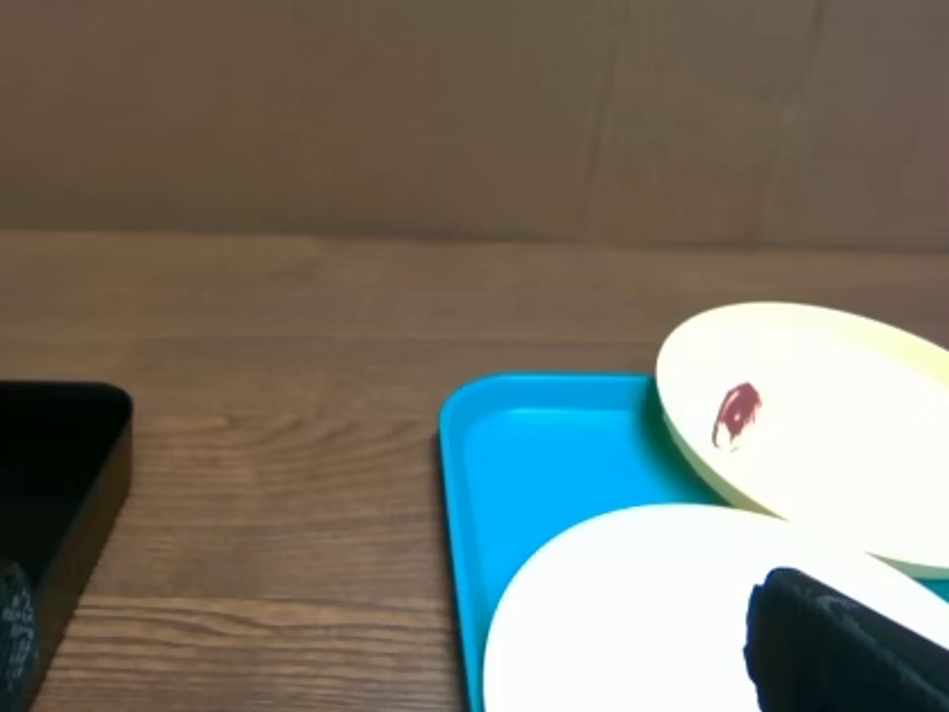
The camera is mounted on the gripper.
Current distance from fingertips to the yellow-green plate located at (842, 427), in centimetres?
37.6cm.
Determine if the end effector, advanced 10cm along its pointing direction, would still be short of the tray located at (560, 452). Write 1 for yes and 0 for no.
1
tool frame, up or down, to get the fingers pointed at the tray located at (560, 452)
Down.
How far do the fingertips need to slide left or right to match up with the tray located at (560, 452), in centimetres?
8.4cm right.
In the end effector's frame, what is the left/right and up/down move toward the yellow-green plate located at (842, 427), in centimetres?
23.6cm right, then 14.0cm down.
